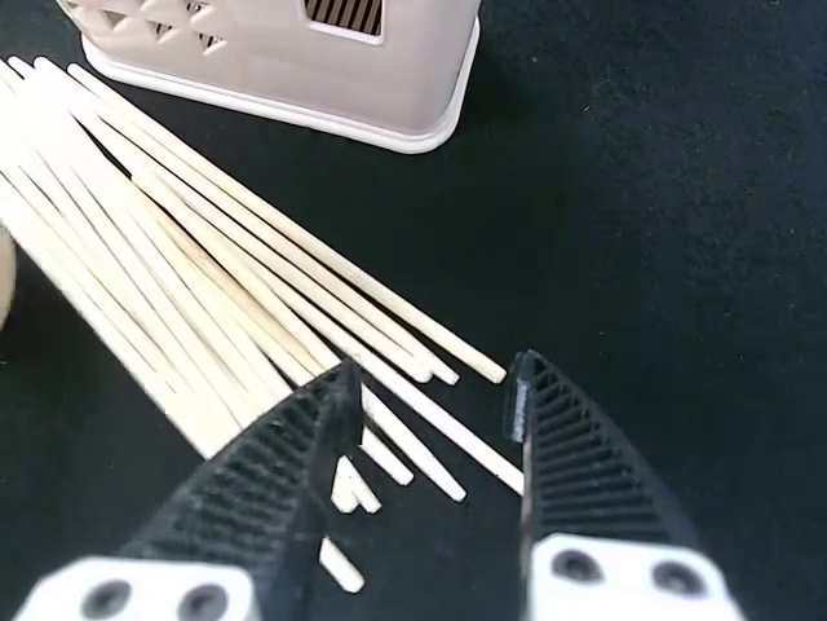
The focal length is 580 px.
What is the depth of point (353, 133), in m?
0.214
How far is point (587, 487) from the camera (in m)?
0.095
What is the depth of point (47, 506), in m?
0.186
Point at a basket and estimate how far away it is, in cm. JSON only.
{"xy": [284, 57], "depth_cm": 18.2}
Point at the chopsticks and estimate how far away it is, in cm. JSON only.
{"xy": [194, 285], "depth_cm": 20.0}
